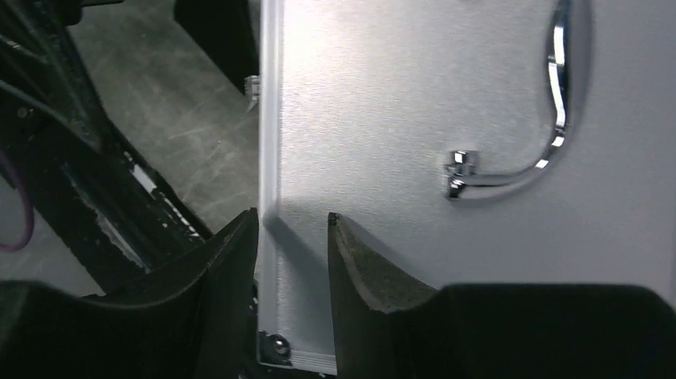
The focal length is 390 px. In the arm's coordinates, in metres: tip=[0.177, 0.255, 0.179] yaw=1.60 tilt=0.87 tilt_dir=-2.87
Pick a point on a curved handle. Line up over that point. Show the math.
Curved handle: at (472, 186)
Spot straight below the gripper: (299, 215)
Error right in the picture ~ 0.066 m
Error up in the picture ~ 0.014 m
Picture right, in the arm's axes = (cos(yaw), sin(yaw)) = (cos(1.60), sin(1.60)) = (-0.029, 1.000)
Picture up, in the arm's axes = (-sin(yaw), cos(yaw)) = (-1.000, -0.029)
Move = error right * picture right + error up * picture up = 0.066 * (-0.029, 1.000) + 0.014 * (-1.000, -0.029) = (-0.016, 0.066) m
New position = tip + move = (0.177, 0.255) + (-0.016, 0.066) = (0.161, 0.321) m
Length of the move = sqrt((-0.016)**2 + 0.066**2) = 0.068 m
Lined up already (within 0.02 m)? 0.068 >= 0.02, so no
